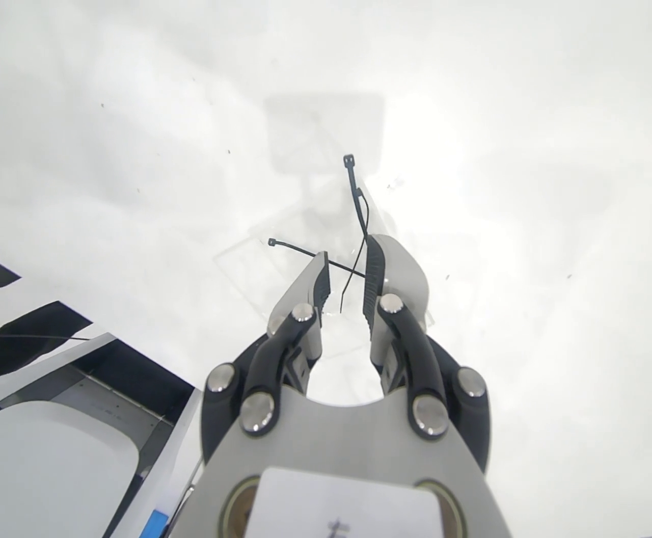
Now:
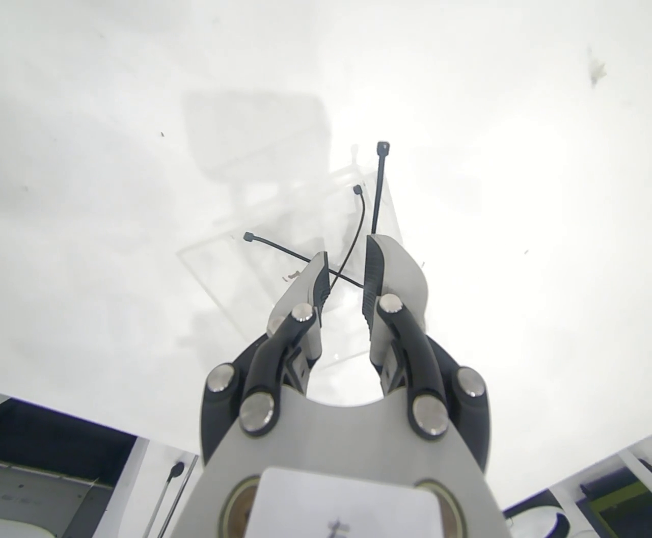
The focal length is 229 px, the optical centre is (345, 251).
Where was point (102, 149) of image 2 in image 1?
[188, 162]
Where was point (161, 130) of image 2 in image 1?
[228, 148]
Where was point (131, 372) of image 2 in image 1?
[194, 334]
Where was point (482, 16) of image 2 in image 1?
[526, 33]
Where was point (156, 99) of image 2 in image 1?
[227, 124]
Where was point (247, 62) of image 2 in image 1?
[296, 93]
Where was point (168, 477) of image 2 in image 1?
hidden
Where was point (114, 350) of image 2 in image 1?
[185, 315]
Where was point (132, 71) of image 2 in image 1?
[212, 103]
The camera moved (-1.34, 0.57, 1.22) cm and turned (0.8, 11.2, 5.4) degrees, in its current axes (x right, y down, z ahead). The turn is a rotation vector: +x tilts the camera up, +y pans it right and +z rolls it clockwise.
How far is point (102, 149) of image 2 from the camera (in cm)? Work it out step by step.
Same point in image 1: (188, 162)
Lens distortion: small
Without the rotation = (188, 162) rotated by (-0.8, -11.2, -5.4) degrees = (102, 170)
Shift in y = 170 - 149 = 21 px
Pixels from centre = 170 - 251 = -81 px
Depth = (focal length * move down - pixels from centre * move ahead) / shift = (229 * 0.57 - (-81) * 1.22) / 21 = (130.53 - (-98.82)) / 21 = 229.35 / 21 = 10.9 cm
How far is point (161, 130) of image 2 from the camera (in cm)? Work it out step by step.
Same point in image 1: (228, 148)
Lens distortion: small
Without the rotation = (228, 148) rotated by (-0.8, -11.2, -5.4) degrees = (155, 153)
Shift in y = 153 - 130 = 23 px
Pixels from centre = 153 - 251 = -98 px
Depth = (focal length * move down - pixels from centre * move ahead) / shift = (229 * 0.57 - (-98) * 1.22) / 23 = (130.53 - (-119.56)) / 23 = 250.09 / 23 = 10.9 cm
